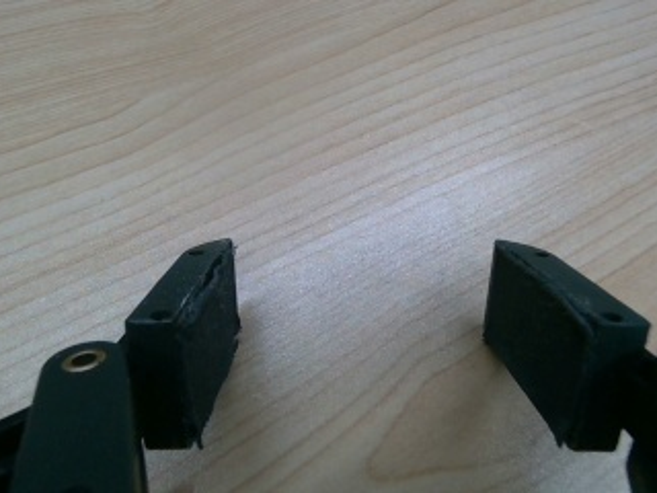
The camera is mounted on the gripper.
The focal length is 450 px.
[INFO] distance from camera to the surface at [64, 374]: 6.1 centimeters.
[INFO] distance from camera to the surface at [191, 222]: 12.2 centimeters.
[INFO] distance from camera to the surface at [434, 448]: 9.4 centimeters.
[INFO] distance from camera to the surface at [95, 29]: 16.5 centimeters.
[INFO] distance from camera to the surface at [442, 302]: 11.2 centimeters.
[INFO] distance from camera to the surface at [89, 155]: 13.4 centimeters.
